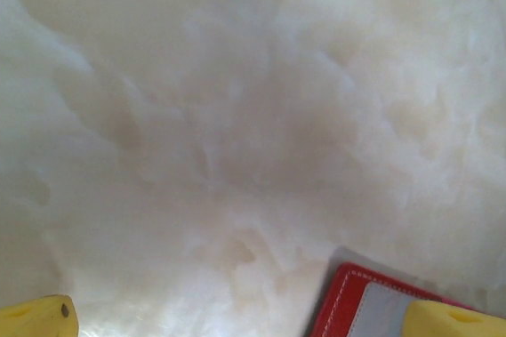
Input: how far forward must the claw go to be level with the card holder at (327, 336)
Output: 2.8 cm ahead.
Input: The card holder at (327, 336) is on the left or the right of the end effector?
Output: From what I can see, right.
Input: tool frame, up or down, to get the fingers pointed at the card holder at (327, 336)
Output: It's down.
